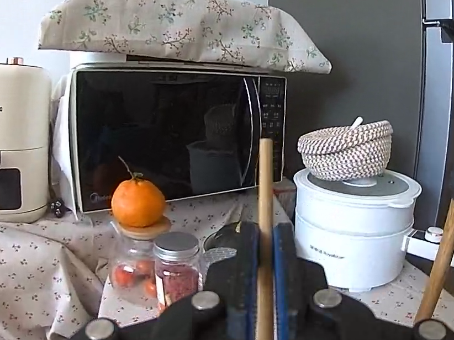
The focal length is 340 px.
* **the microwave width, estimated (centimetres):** 25.5
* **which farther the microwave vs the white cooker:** microwave
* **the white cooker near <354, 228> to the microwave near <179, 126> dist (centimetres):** 35.2
